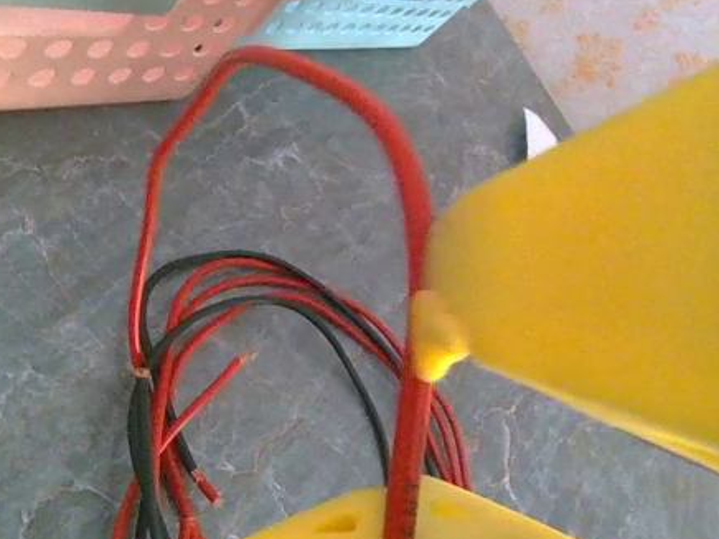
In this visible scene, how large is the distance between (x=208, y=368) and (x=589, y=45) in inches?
20.82

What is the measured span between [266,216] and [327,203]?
0.040 metres

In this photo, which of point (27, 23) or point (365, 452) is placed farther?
point (365, 452)

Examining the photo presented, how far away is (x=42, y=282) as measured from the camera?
0.216 metres

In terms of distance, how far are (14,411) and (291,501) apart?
9.6 centimetres

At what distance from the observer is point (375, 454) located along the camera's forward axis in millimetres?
268

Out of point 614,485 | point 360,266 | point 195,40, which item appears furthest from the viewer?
point 614,485

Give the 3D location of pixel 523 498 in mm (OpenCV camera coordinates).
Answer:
(80, 112, 311)

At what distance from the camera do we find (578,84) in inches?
24.76

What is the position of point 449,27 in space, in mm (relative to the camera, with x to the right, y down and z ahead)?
(71, -191, 508)

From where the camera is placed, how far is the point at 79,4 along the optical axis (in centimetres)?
17.9

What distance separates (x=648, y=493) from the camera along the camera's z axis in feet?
1.255

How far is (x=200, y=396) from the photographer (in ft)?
0.733

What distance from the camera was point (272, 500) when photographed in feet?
0.755

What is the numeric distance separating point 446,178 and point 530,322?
1.149 ft

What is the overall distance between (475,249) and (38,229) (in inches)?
7.87

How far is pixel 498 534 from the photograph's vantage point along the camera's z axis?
72mm

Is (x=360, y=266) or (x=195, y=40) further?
(x=360, y=266)

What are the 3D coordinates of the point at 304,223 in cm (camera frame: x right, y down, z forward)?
(-2.5, -2.1, 30.4)

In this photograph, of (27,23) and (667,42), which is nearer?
(27,23)

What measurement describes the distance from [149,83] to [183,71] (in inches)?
0.61

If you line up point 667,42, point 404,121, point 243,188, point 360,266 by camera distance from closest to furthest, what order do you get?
point 243,188 → point 360,266 → point 404,121 → point 667,42

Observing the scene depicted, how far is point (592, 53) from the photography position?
0.612 m
